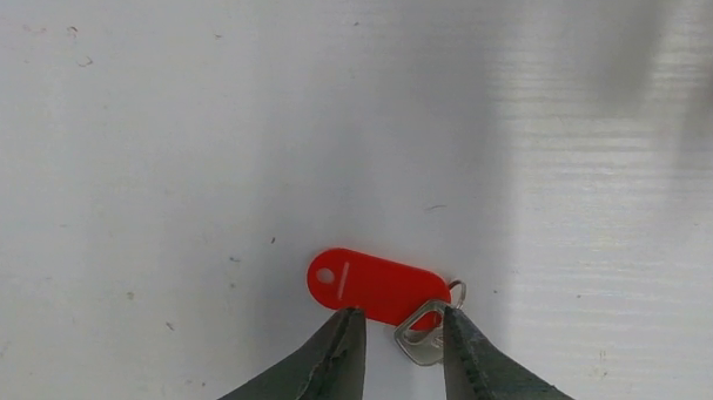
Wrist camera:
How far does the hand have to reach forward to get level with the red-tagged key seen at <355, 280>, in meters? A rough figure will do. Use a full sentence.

The fingertips would come level with the red-tagged key seen at <355, 280> after a forward move of 0.02 m.

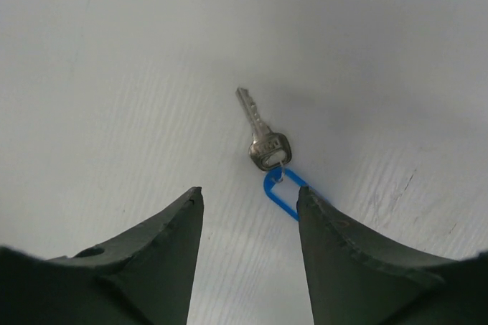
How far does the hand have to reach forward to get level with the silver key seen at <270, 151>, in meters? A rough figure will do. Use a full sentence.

The fingertips would come level with the silver key seen at <270, 151> after a forward move of 0.04 m.

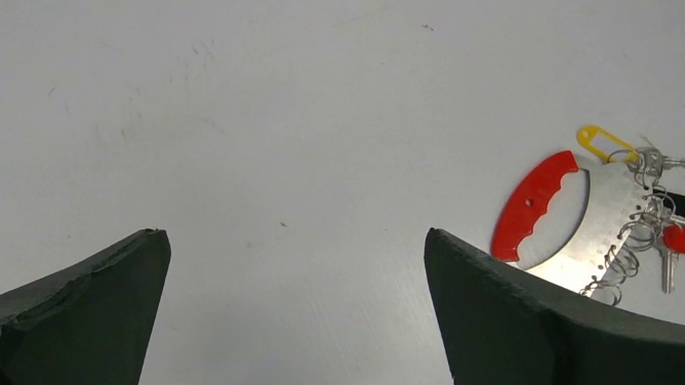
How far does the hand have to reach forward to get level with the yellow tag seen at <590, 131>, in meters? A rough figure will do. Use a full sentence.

The fingertips would come level with the yellow tag seen at <590, 131> after a forward move of 0.20 m.

